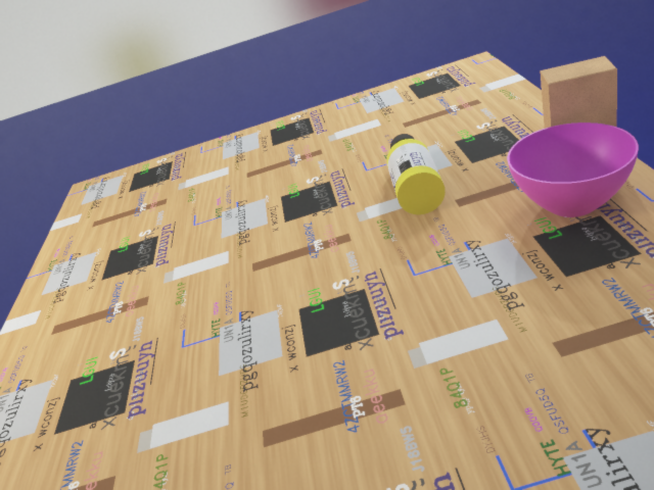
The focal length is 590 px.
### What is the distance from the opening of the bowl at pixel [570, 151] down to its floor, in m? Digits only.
0.052

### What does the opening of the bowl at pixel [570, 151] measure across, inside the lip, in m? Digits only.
0.102

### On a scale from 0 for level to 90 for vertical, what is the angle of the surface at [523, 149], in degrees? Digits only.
78

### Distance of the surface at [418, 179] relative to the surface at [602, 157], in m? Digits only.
0.168

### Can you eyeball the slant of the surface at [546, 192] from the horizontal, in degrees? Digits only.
75

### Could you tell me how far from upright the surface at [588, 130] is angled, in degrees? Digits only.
9

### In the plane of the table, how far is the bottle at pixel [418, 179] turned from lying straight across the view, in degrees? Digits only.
87

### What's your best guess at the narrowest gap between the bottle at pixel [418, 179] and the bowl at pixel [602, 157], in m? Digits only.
0.067

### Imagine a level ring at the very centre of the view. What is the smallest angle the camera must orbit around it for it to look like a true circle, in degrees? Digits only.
57

